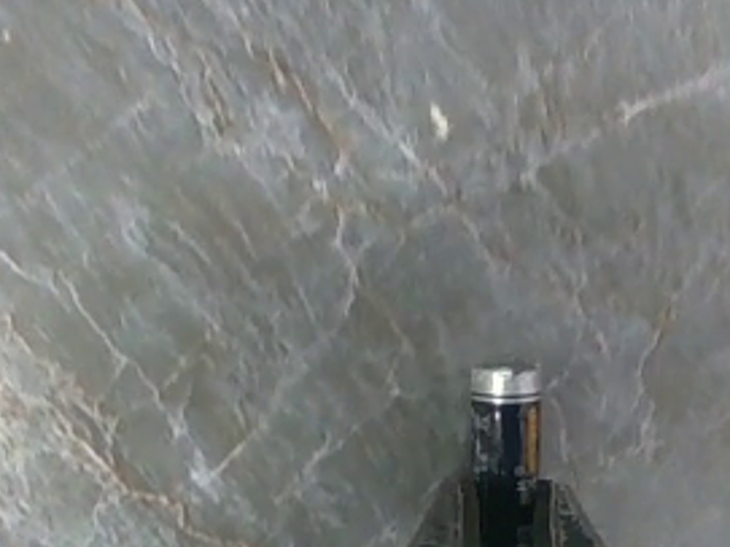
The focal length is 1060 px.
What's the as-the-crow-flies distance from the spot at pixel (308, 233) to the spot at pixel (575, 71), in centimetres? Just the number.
4.3
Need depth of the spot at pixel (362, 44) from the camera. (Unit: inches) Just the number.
5.5
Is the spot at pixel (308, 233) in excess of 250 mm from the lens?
no
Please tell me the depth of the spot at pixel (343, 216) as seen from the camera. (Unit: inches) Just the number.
5.6
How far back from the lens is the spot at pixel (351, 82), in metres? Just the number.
0.139
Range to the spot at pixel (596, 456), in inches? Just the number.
6.2
